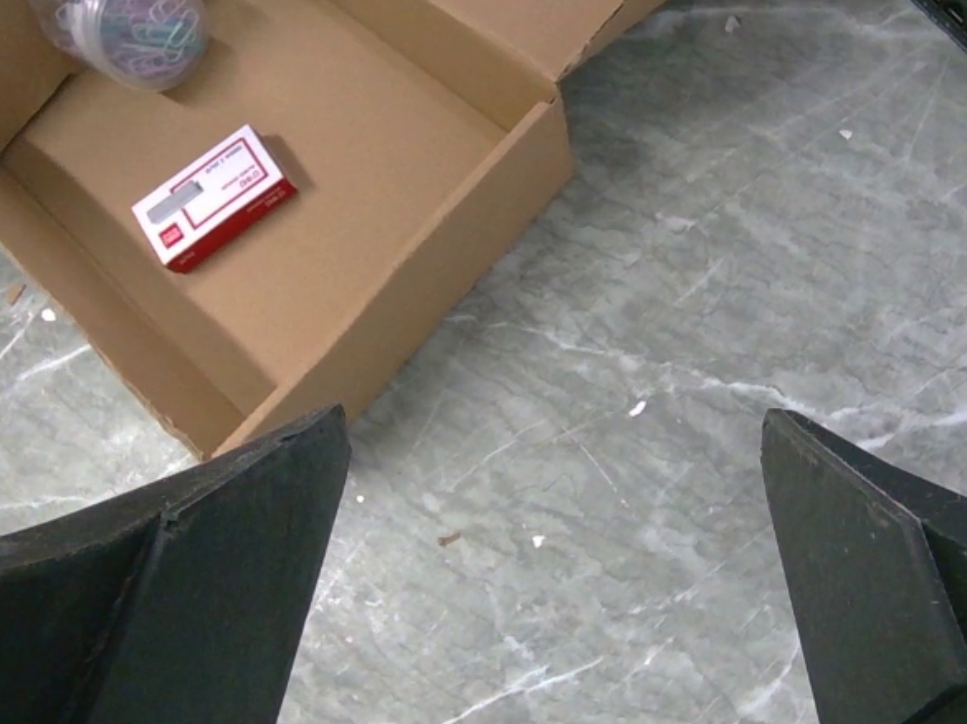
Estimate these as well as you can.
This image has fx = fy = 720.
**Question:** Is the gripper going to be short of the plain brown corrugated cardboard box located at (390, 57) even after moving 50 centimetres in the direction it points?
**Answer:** no

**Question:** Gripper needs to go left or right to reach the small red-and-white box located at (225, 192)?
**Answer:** left

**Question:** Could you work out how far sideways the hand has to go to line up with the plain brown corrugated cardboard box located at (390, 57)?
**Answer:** 9.0 centimetres to the left

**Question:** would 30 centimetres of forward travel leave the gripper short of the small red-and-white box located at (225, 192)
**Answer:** no

